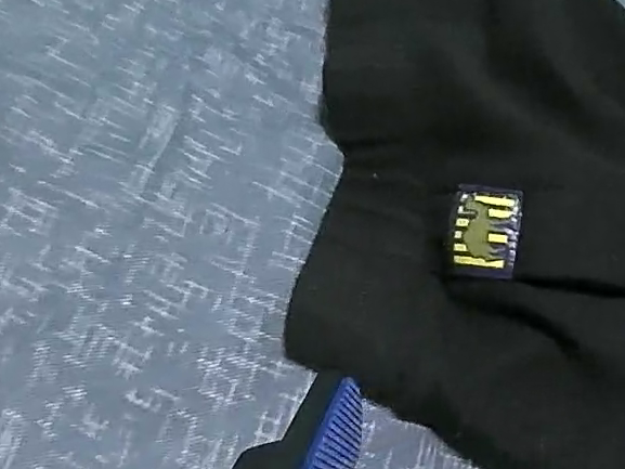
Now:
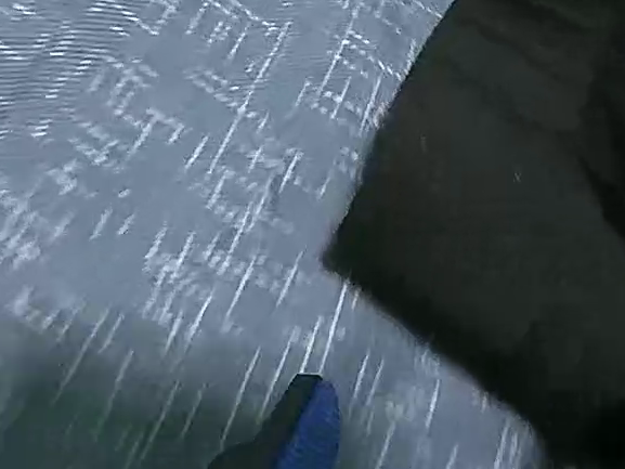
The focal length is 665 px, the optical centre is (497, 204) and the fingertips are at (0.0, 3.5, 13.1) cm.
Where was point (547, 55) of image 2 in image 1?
[393, 211]
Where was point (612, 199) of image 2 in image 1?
[446, 285]
